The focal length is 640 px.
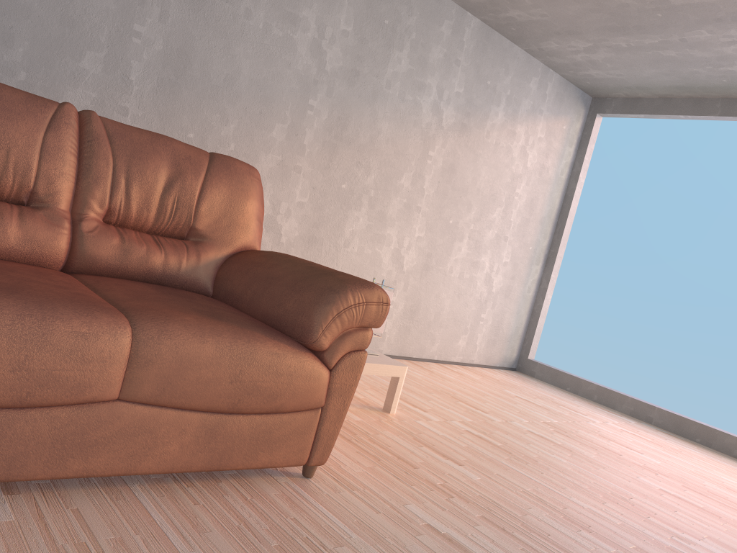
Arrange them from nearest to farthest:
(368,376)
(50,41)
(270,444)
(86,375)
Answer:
(86,375)
(270,444)
(50,41)
(368,376)

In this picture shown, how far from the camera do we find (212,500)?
5.62 ft

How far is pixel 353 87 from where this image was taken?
3.91 meters

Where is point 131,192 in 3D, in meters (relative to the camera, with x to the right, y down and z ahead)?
(-0.80, -0.28, 2.16)

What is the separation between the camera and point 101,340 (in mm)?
1486

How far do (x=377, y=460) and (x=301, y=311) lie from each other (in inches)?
29.7

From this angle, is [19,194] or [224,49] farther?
[224,49]

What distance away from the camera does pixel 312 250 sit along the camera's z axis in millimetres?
3973

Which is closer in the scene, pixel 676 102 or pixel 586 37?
pixel 586 37

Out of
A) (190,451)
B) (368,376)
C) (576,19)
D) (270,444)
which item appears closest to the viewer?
(190,451)

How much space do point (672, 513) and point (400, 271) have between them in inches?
92.2

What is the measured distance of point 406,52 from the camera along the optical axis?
13.5 ft

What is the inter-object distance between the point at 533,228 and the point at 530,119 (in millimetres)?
907

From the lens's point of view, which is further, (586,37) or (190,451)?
(586,37)

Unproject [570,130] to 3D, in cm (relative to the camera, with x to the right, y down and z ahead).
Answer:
(172, -124, 543)

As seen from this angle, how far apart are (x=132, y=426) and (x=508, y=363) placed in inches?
173

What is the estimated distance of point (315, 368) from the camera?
1.90 m

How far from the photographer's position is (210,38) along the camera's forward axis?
3282 mm

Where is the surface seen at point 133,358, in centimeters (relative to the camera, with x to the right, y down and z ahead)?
(-57, 20, 155)

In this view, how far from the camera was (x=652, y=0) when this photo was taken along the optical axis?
11.6 ft

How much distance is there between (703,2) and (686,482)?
2534 mm

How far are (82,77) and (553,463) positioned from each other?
9.23ft

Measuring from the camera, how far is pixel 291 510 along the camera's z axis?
5.82 ft
